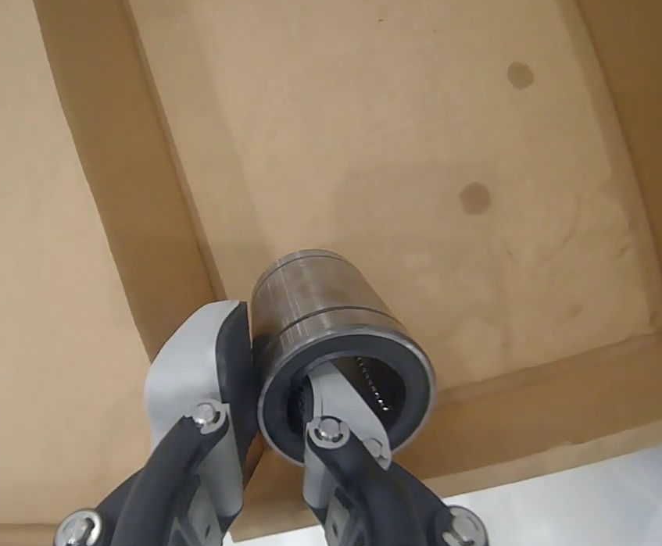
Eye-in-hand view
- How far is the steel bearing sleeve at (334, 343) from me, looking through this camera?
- 4.2 inches
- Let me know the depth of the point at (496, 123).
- 7.5 inches
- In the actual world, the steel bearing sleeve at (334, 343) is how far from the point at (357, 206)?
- 3.9 inches
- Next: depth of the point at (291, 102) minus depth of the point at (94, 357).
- 2.5 inches
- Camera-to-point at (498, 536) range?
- 7.1 inches
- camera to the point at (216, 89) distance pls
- 7.6 inches
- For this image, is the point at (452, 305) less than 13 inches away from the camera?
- yes
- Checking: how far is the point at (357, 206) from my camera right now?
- 7.5 inches
